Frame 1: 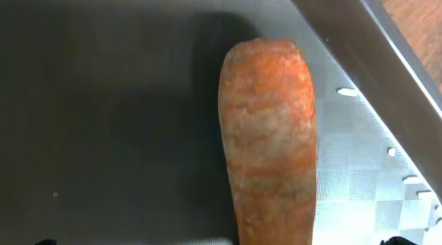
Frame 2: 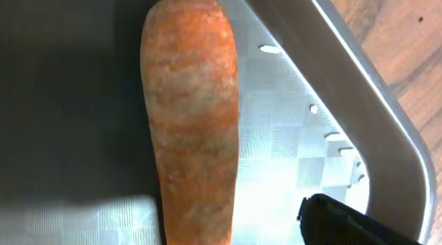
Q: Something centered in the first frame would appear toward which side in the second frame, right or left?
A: left
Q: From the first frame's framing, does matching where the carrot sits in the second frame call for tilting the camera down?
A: yes
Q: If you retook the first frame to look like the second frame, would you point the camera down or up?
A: down
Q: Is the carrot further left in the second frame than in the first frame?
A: yes
